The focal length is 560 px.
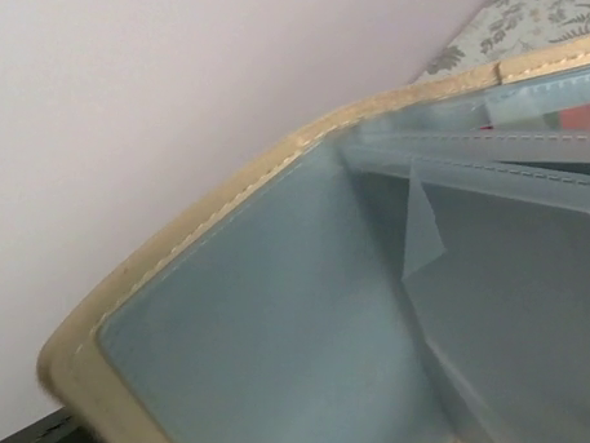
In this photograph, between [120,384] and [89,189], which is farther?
[89,189]

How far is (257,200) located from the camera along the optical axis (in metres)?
0.094

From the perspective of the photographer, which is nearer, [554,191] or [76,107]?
[554,191]

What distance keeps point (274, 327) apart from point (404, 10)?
67.0 cm

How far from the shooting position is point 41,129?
0.493 m

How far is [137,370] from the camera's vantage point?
3.55 inches

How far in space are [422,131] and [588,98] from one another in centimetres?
2.8

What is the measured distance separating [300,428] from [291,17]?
54.9 cm

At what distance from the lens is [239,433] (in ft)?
0.333

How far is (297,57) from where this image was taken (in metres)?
0.620

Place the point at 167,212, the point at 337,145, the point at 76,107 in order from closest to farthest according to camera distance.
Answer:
the point at 337,145
the point at 76,107
the point at 167,212

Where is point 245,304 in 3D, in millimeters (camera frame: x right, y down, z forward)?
(-8, 14, 97)

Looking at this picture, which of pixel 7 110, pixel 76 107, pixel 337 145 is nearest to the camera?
pixel 337 145

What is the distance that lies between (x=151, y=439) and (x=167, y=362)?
0.013 m

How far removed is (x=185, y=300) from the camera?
9.2 cm

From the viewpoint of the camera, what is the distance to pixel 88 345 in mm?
86

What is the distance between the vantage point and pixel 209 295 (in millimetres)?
93

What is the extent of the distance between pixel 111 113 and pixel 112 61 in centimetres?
4.6

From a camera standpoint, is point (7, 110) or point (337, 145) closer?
point (337, 145)

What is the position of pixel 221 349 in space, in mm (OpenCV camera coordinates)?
(-12, 22, 97)

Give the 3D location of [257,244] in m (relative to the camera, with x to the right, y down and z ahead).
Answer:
(-0.006, 0.004, 0.095)

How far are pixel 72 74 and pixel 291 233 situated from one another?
1.475 feet

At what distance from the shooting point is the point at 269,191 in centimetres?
9.3
